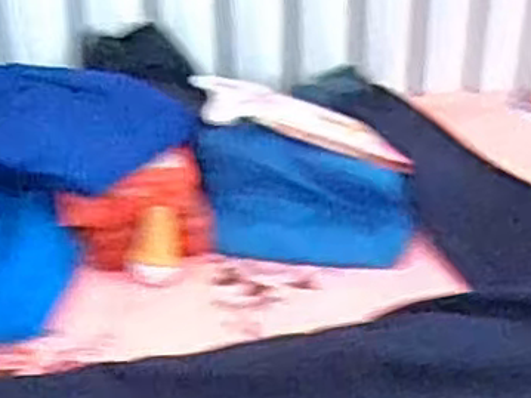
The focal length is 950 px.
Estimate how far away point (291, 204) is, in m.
0.89
